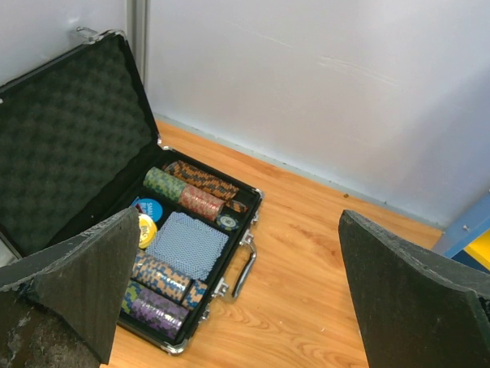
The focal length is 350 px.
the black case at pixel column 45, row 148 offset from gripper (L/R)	9.9 inches left
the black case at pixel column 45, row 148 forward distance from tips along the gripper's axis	8.9 inches
